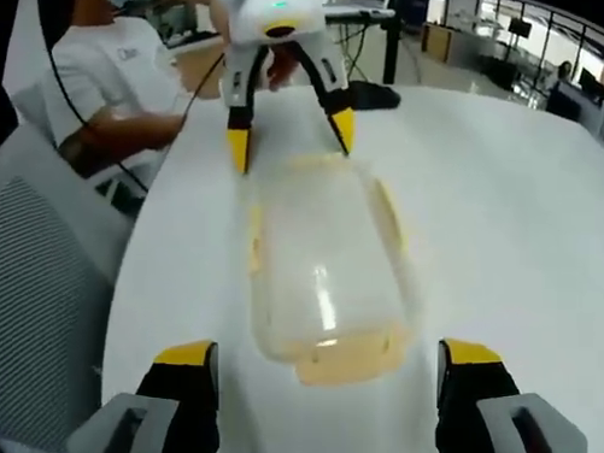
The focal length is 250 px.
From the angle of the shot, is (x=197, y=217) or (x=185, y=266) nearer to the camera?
(x=185, y=266)

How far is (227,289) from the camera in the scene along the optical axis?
7.00 inches

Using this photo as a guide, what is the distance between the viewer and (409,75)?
2.558 m

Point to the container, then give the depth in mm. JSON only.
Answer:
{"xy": [328, 271], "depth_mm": 183}

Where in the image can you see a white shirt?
[116,71]

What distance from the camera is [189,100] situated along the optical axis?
62.6 cm

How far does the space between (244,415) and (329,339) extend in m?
0.075

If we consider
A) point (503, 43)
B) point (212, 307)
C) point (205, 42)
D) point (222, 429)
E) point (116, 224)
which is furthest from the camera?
point (503, 43)

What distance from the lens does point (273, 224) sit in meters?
0.214

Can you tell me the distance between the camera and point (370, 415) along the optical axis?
0.116 metres

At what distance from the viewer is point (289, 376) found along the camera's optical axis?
13.7cm

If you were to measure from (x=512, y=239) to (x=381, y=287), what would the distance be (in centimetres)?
14.9

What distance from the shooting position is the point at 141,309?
6.65 inches

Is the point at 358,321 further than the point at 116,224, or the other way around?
the point at 116,224

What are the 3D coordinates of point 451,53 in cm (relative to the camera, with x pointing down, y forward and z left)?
(-285.2, 291.5, -235.9)

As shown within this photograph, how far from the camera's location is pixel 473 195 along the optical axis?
22.3 cm

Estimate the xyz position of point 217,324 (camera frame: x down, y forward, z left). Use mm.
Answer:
(68, 161, 59)

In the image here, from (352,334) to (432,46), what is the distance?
489.2cm

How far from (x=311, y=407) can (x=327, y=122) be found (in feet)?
1.057
